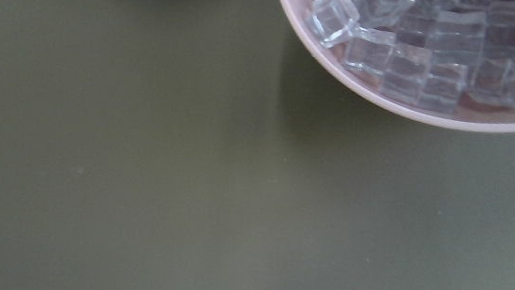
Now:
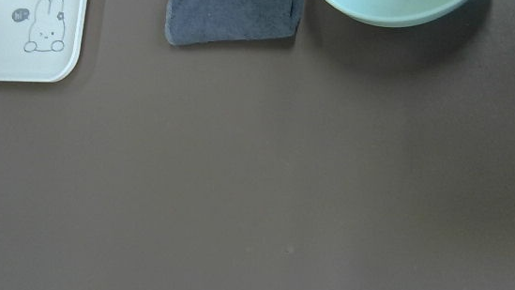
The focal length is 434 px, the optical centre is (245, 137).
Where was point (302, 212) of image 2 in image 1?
[92, 134]
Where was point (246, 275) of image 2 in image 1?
[39, 199]
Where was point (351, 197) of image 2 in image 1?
[135, 116]
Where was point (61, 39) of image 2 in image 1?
out of view
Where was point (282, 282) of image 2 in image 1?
[72, 202]
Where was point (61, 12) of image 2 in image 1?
out of view
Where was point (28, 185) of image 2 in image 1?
out of view
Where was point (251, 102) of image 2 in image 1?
[50, 29]
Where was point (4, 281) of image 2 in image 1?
out of view
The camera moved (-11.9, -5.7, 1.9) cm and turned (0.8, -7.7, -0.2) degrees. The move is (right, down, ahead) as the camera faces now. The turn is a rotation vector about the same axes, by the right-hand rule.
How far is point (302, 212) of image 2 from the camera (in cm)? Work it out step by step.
Match in image 1: (92, 134)
Lens distortion: small
Without the rotation = (92, 134) rotated by (-0.8, 7.7, 0.2) degrees = (155, 140)
Parallax in x = 155 − 302 = -147 px
Pixels from centre = 155 − 245 = -90 px
Depth = (focal length × move right − pixels from centre × move ahead) / parallax = (434 × (-11.9) − (-90) × 1.9) / (-147) = (-5164.6 − (-171)) / (-147) = -4993.6 / (-147) = 34.0 cm
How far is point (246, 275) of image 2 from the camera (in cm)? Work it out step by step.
Match in image 1: (39, 199)
Lens distortion: small
Without the rotation = (39, 199) rotated by (-0.8, 7.7, 0.2) degrees = (106, 201)
Parallax in x = 106 − 246 = -140 px
Pixels from centre = 106 − 245 = -139 px
Depth = (focal length × move right − pixels from centre × move ahead) / parallax = (434 × (-11.9) − (-139) × 1.9) / (-140) = (-5164.6 − (-264.1)) / (-140) = -4900.5 / (-140) = 35.0 cm
